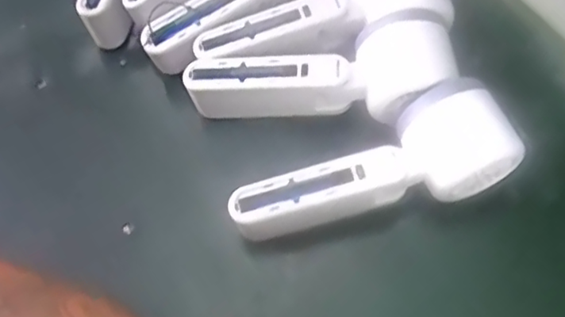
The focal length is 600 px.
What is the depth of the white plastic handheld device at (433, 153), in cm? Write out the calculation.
Edge pixels: (249, 240), (502, 111)
Actual size ≈ 16.1 cm
Apparent size = √((502 − 249)² + (240 − 111)²) = 284 px
Distance = focal length × actual size / apparent size = 600 × 16.1 / 284 = 34.0 cm
